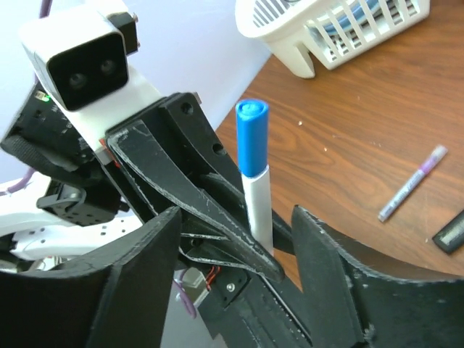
When the purple pen at 440,150 is pulled away from the blue cap at 251,112, which side of the purple pen at 440,150 goes last, right or left?
a) left
b) right
a

If you're looking at the purple pen at 440,150 in the image and want to look at the blue cap at 251,112 next, which way do you shift your gaze, left or right?
a) left
b) right
a

Suppose someone stood far beyond both objects, looking straight back toward the camera. Which would be nearer to them, the purple pen at 440,150 or the blue cap at 251,112?
a) the blue cap
b) the purple pen
b

